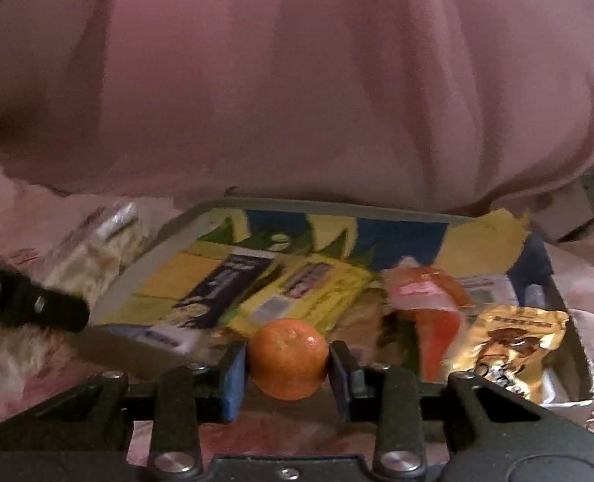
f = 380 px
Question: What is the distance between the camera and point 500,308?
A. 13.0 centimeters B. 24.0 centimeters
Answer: B

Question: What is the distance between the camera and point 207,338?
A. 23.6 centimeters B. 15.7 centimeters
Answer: A

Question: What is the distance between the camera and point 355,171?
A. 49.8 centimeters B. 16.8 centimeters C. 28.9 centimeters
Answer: A

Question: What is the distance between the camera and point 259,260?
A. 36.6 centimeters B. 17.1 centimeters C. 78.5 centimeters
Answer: A

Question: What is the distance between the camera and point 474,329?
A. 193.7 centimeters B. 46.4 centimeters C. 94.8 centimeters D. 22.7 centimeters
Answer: D

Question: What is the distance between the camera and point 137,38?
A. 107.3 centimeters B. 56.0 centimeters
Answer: B

